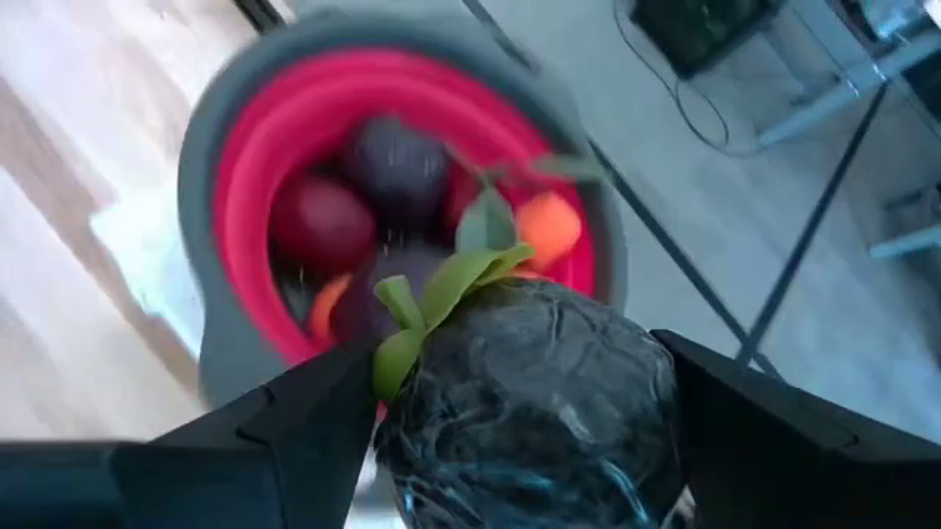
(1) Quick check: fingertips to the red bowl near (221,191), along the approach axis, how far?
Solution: 0.081 meters.
